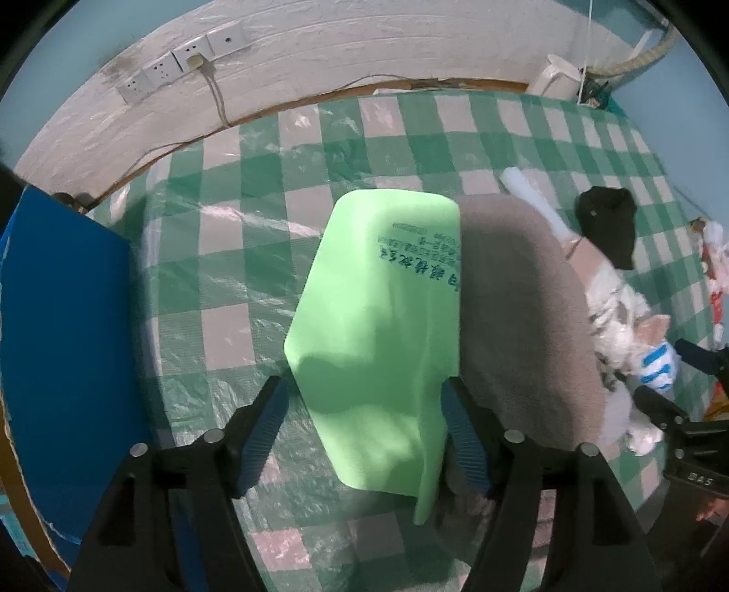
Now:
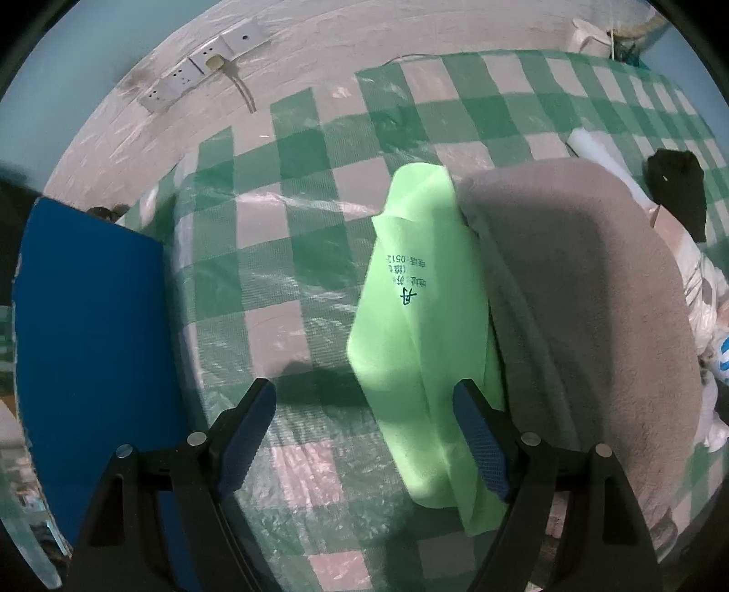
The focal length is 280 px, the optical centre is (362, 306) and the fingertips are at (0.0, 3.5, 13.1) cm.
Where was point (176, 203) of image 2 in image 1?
[146, 206]
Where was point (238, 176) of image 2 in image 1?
[204, 188]
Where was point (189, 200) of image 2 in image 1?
[159, 205]
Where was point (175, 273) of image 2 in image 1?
[141, 272]
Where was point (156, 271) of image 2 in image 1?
[122, 267]
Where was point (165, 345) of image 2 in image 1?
[126, 338]
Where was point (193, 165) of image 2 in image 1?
[165, 173]
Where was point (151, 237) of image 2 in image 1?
[120, 235]
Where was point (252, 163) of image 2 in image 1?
[217, 178]
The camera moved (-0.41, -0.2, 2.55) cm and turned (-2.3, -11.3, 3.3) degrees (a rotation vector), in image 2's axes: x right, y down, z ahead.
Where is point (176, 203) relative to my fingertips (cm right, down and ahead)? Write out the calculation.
In image 1: (146, 206)
Lens distortion: too large to triangulate
Depth ≈ 14.8 cm
Right of the camera ≈ -12.5 cm
Down from the camera ≈ -6.9 cm
From the fingertips = (right, down, depth) − fingertips = (-12.5, -6.9, 14.8) − (0.0, 3.5, 13.1) = (-12.5, -10.4, 1.7) cm
Between the fingers? no
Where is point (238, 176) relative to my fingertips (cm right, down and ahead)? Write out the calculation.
In image 1: (204, 188)
Lens distortion: too large to triangulate
Depth ≈ 13.7 cm
Right of the camera ≈ -7.2 cm
Down from the camera ≈ -7.5 cm
From the fingertips = (right, down, depth) − fingertips = (-7.2, -7.5, 13.7) − (0.0, 3.5, 13.1) = (-7.2, -11.0, 0.6) cm
Between the fingers? no
